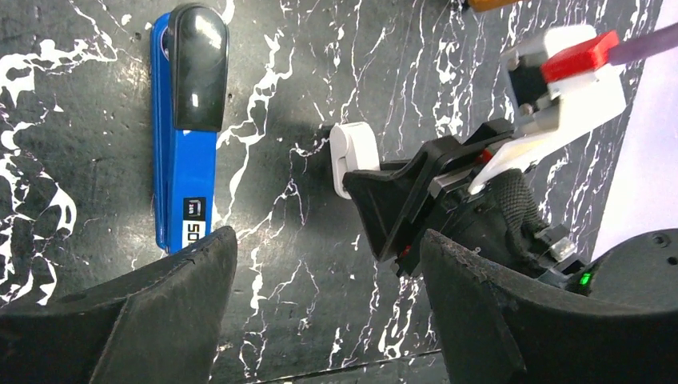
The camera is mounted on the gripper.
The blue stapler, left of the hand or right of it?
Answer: left
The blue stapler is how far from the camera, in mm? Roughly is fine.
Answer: 171
